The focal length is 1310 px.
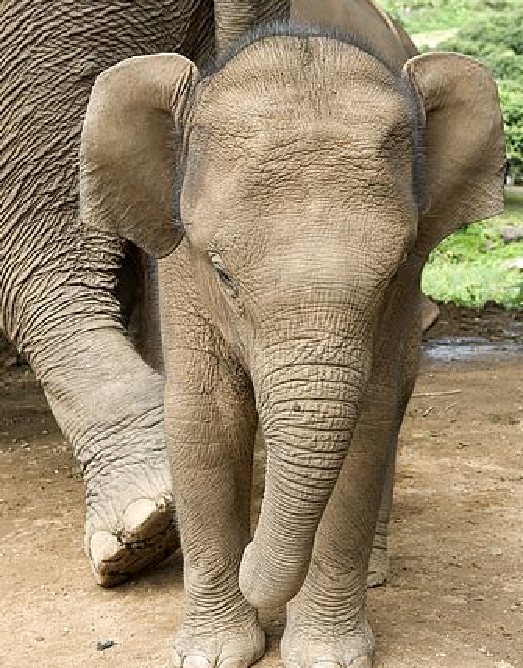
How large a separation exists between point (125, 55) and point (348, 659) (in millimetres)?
1890

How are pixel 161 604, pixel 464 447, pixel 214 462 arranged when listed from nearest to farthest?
pixel 214 462 → pixel 161 604 → pixel 464 447

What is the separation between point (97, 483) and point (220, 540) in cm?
75

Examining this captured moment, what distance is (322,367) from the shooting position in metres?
2.38

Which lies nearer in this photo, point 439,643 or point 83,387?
point 439,643

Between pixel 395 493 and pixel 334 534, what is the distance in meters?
1.63

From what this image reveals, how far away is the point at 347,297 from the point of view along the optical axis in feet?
7.77

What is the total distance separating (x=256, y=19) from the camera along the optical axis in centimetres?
378

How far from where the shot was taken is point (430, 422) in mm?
5788

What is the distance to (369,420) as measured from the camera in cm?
286

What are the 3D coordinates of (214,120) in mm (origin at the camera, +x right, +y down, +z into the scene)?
(-91, -413, 2546)

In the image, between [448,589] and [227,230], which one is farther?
[448,589]

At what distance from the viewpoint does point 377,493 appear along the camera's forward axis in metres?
2.97

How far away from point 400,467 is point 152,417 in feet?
5.08

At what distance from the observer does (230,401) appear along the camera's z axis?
9.58 ft

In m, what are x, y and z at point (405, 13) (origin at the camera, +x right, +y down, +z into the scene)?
(3.37, -7.53, 30.77)

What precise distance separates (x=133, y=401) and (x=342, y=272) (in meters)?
1.48

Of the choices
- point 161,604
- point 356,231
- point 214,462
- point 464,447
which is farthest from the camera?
point 464,447

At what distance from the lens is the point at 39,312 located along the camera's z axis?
395 cm

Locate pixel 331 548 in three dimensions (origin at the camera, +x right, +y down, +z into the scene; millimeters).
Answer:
(161, 493, 2996)

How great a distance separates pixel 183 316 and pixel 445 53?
80 centimetres

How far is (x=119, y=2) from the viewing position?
3.83m

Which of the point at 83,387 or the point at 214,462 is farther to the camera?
the point at 83,387
